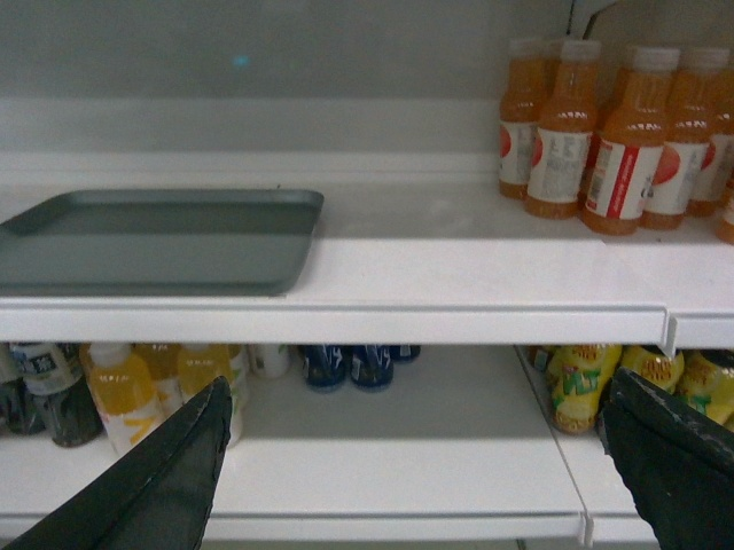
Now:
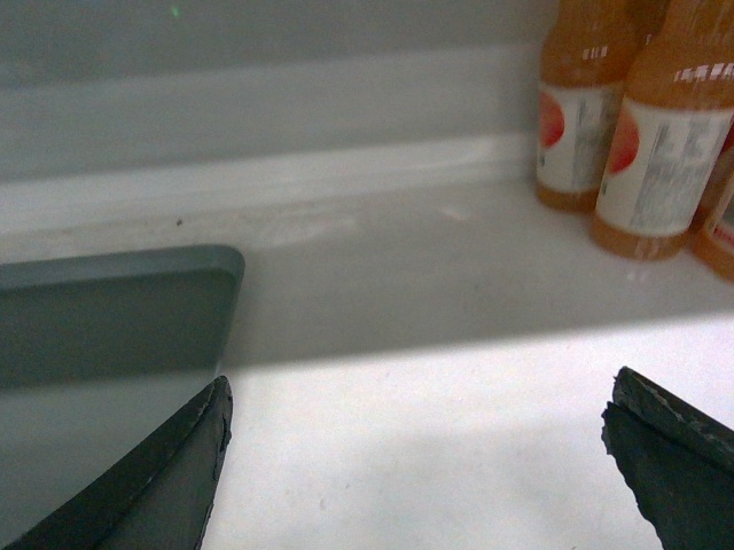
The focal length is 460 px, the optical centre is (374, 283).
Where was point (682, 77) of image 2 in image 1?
[562, 115]
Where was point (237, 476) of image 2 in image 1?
[323, 267]
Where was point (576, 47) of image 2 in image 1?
[516, 101]
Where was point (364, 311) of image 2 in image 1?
[388, 225]
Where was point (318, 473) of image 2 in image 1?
[361, 269]
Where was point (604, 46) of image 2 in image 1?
[531, 102]
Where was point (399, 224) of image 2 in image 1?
[413, 196]
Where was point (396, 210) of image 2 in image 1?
[412, 190]
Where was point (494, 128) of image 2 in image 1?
[476, 149]
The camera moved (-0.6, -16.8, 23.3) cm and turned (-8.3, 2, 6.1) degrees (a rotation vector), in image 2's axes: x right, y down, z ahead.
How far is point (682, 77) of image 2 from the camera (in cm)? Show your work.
In image 1: (562, 115)
Lens distortion: small
Without the rotation = (562, 115) rotated by (8.3, -2, -6.1) degrees = (532, 18)
Disparity in x = 532 − 682 = -150 px
Pixels from centre = 532 − 374 = 158 px
Depth = (focal length × move right − pixels from centre × move ahead) / disparity = (460 × (-0.6) − 158 × 23.3) / (-150) = (-276 − 3681.4) / (-150) = -3957.4 / (-150) = 26.4 cm
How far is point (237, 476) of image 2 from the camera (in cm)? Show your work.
In image 1: (323, 267)
Lens distortion: small
Without the rotation = (323, 267) rotated by (8.3, -2, -6.1) degrees = (301, 206)
Disparity in y = 206 − 476 = -270 px
Pixels from centre = 206 − 283 = -77 px
Depth = (focal length × move down − pixels from centre × move ahead) / disparity = (460 × (-16.8) − (-77) × 23.3) / (-270) = (-7728 − (-1794.1)) / (-270) = -5933.9 / (-270) = 22.0 cm
